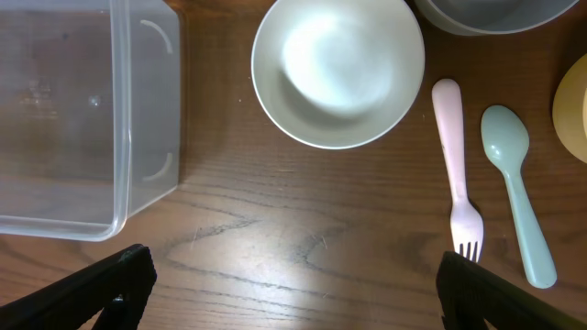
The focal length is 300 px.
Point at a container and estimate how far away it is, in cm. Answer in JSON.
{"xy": [90, 49], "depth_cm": 27.1}
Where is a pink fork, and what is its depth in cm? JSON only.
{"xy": [465, 216], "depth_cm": 24.9}
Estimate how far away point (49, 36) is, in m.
0.27
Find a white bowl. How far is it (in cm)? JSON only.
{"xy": [337, 60], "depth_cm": 24.7}
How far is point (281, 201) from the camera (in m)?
0.27
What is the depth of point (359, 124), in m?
0.25
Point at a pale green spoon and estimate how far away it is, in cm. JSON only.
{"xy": [504, 133], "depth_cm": 23.4}
